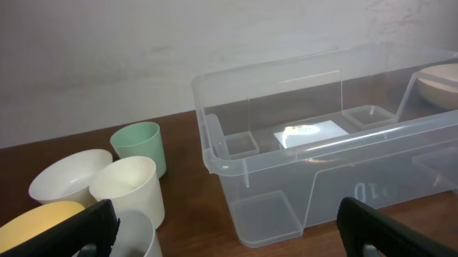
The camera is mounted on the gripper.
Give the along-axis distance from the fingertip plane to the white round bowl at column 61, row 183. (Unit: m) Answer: 0.244 metres from the fingertips.
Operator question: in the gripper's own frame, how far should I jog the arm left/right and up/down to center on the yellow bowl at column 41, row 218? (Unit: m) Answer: Move the gripper 0.244 metres to the left and 0.164 metres down.
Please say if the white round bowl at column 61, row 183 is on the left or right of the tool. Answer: Hmm, left.
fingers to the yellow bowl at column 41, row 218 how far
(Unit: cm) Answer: Estimated at 32.8 centimetres.
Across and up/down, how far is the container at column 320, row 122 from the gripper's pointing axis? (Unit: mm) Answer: To center the container at column 320, row 122 on the tool axis, the gripper moves 183 millimetres to the right and 123 millimetres down.
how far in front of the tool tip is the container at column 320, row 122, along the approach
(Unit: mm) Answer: 360 millimetres in the pointing direction.
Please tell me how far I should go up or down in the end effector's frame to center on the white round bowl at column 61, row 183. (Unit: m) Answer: Move the gripper 0.186 metres down.
